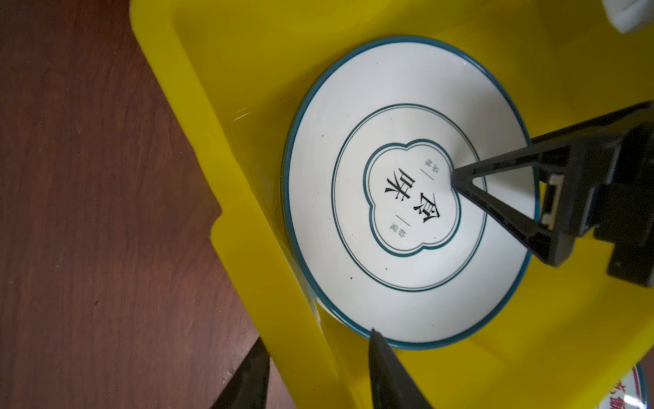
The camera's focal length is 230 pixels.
In the photo, is the teal-rimmed printed plate at pixel (414, 267) further right or further left than the yellow plastic bin at pixel (237, 57)?
A) right
B) left
Answer: A
So to get the teal-rimmed printed plate at pixel (414, 267) to the yellow plastic bin at pixel (237, 57), are we moving it closer to the camera or farther from the camera?
A) farther
B) closer
Answer: B
To drag the yellow plastic bin at pixel (237, 57) across to the teal-rimmed printed plate at pixel (414, 267), does it go up or down in the image?
A) up
B) down
Answer: B
